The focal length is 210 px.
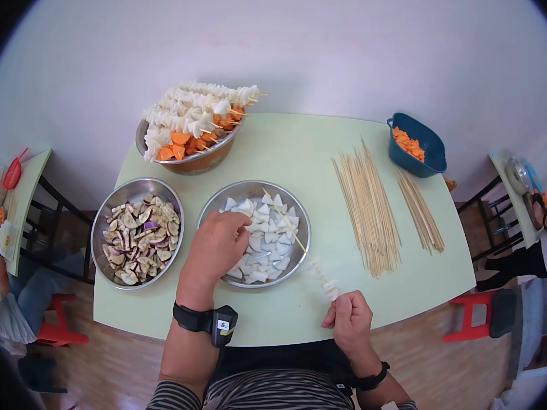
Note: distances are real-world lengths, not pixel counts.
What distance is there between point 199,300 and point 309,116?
1.658 feet

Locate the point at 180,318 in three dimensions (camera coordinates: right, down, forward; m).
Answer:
(-0.141, 0.168, 0.259)

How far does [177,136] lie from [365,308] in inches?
16.84

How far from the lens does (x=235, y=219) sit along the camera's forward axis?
32.3 cm

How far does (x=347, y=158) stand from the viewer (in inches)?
20.54

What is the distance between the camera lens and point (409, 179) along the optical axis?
0.499 m

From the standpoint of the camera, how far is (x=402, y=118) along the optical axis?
1.758 ft

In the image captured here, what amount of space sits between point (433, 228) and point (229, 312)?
0.514 m

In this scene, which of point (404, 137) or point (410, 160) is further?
point (404, 137)

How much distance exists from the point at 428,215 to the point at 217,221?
51.5cm

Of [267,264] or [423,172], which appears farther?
[423,172]

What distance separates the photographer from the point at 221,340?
0.883 ft

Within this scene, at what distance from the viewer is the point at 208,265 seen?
10.77 inches

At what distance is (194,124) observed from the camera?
315 millimetres

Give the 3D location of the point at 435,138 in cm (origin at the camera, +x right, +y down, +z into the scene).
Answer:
(50.9, -21.0, 49.5)

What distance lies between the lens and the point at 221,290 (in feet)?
1.127

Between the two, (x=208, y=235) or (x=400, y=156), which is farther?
(x=400, y=156)

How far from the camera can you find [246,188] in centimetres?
45.4

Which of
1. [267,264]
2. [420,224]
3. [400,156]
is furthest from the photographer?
[400,156]

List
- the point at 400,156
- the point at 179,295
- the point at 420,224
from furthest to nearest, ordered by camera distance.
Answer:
the point at 400,156
the point at 420,224
the point at 179,295

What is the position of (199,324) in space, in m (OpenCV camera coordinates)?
(-0.111, 0.175, 0.261)

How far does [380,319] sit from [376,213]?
25.7cm

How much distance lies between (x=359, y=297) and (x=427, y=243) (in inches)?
11.03
